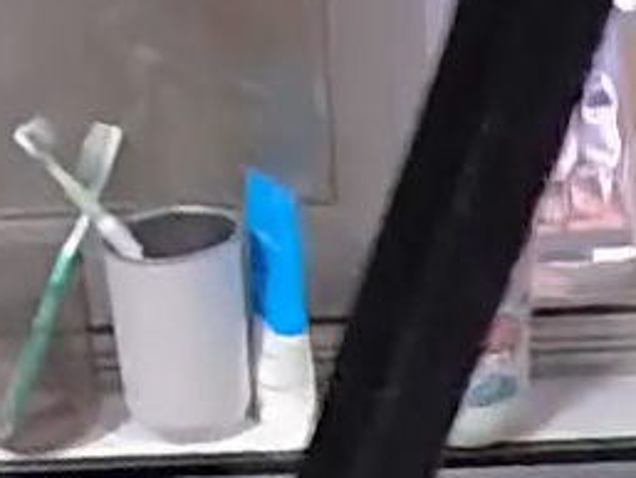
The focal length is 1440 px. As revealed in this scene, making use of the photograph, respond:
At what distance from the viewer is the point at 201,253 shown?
812 mm

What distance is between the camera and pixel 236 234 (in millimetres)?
825

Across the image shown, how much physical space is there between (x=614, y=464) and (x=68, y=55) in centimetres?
56.4

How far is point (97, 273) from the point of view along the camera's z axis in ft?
2.75

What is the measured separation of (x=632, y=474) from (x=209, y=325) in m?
0.26

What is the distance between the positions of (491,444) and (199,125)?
37.7 cm

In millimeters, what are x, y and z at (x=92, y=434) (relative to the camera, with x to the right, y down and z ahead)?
(-135, 118, 863)

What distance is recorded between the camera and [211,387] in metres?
0.82

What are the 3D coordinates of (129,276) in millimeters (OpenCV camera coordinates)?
(-106, 21, 808)

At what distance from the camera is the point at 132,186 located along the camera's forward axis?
1.13 metres

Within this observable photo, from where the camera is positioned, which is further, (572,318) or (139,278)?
(572,318)

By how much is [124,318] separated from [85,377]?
66 mm

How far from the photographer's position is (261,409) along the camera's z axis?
873mm

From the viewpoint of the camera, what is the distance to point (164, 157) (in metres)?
1.11

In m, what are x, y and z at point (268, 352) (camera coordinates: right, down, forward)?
(-0.029, 0.068, 0.856)

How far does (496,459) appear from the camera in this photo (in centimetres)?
83.3

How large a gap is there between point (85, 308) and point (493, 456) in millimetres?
262

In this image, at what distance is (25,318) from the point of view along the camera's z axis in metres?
0.83

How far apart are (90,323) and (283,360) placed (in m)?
0.12
